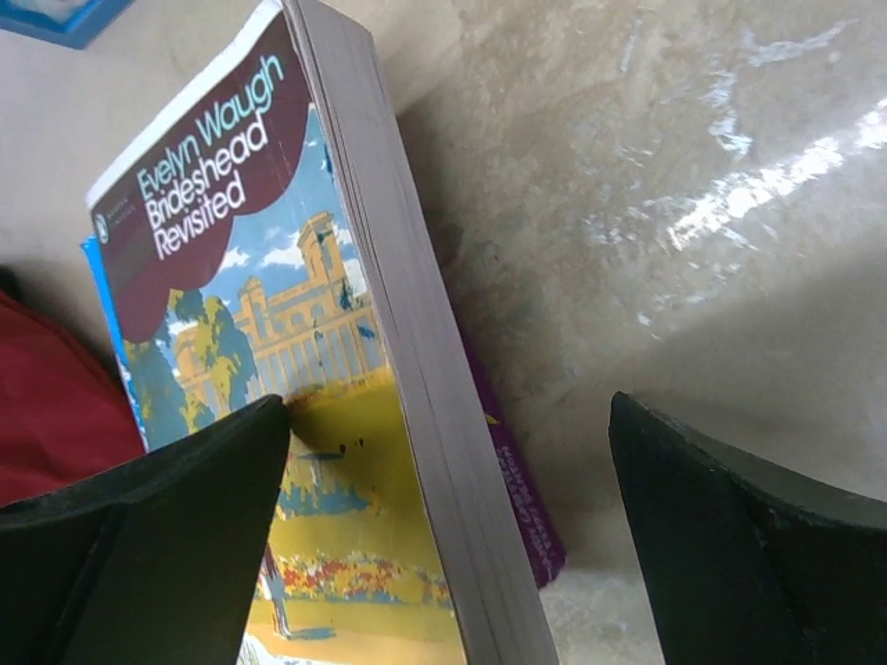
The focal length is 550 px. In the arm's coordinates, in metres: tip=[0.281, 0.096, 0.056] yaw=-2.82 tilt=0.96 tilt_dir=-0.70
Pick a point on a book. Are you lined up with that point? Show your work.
Book: pixel (266, 256)
Where the gripper would land if it went straight down: (449, 406)
Error right in the image ≈ -0.040 m
Error up in the image ≈ 0.041 m
Image right, in the arm's axes = (cos(yaw), sin(yaw)) = (cos(-2.82), sin(-2.82)) = (-0.949, -0.316)
Image up, in the arm's axes = (-sin(yaw), cos(yaw)) = (0.316, -0.949)
Move = error right * image right + error up * image up = -0.040 * (-0.949, -0.316) + 0.041 * (0.316, -0.949) = (0.051, -0.026) m
Goal = tip + move = (0.281, 0.096) + (0.051, -0.026) = (0.332, 0.070) m
Distance to move = sqrt(0.051^2 + (-0.026)^2) = 0.057 m
Lined up (within 0.02 m)? 0.057 >= 0.02, so no
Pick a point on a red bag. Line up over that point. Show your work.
Red bag: pixel (69, 430)
Where the gripper would land if it went straight down: (449, 406)
Error right in the image ≈ -0.235 m
Error up in the image ≈ -0.042 m
Image right, in the arm's axes = (cos(yaw), sin(yaw)) = (cos(-2.82), sin(-2.82)) = (-0.949, -0.316)
Image up, in the arm's axes = (-sin(yaw), cos(yaw)) = (0.316, -0.949)
Move = error right * image right + error up * image up = -0.235 * (-0.949, -0.316) + (-0.042) * (0.316, -0.949) = (0.210, 0.114) m
Goal = tip + move = (0.281, 0.096) + (0.210, 0.114) = (0.491, 0.210) m
Distance to move = sqrt(0.210^2 + 0.114^2) = 0.239 m
Lined up before moving (within 0.02 m)? 0.239 >= 0.02, so no
